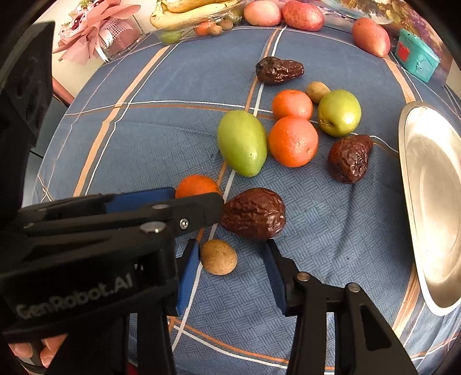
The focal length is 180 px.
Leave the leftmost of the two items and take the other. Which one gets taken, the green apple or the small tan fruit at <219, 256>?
the green apple
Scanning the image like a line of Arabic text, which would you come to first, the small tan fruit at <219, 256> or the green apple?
the green apple
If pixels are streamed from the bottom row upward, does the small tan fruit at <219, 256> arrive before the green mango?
yes
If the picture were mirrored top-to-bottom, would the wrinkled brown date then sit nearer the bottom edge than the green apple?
no
